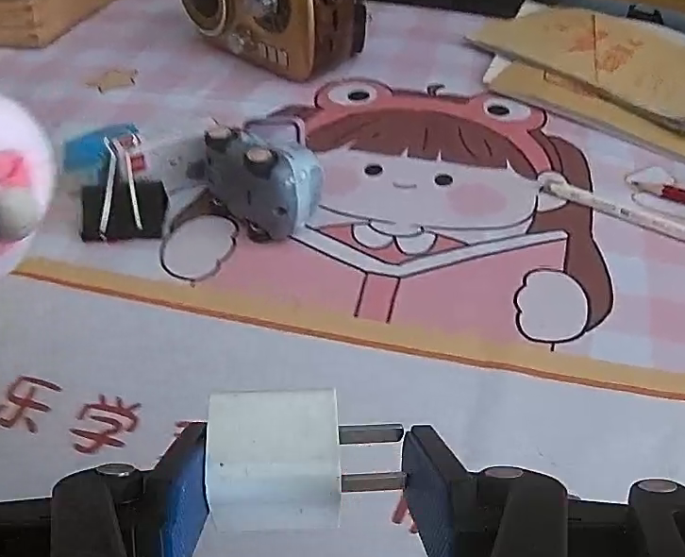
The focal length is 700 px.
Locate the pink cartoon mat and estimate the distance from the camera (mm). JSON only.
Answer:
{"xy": [426, 327], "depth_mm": 285}

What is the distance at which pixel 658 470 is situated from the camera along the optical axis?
0.23 metres

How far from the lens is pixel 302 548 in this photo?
213mm

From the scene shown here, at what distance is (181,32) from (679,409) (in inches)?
17.28

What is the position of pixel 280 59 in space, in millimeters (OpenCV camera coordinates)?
(-39, -139, 433)

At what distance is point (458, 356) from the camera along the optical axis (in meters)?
0.27

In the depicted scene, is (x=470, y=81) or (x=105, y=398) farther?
(x=470, y=81)

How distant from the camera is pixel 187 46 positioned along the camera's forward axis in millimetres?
494

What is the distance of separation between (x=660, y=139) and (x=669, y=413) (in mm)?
201

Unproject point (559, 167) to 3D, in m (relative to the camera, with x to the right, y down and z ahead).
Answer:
(0.119, -0.060, 0.370)

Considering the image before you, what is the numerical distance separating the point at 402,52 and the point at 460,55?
41mm

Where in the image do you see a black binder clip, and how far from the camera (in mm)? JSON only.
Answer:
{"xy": [120, 204], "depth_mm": 324}

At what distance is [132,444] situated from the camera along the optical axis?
0.797 feet

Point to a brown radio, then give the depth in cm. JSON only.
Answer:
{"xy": [275, 5], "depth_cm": 40.9}

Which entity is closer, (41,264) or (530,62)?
(41,264)

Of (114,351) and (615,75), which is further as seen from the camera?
(615,75)

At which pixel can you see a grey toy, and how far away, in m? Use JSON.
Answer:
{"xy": [260, 178], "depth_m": 0.304}

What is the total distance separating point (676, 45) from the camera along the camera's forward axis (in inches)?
18.65

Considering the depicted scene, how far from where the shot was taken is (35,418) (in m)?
0.25

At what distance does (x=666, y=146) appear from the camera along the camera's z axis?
37.8 centimetres

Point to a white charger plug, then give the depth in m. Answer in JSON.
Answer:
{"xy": [273, 457], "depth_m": 0.127}

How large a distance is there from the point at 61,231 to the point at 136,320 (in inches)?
3.17
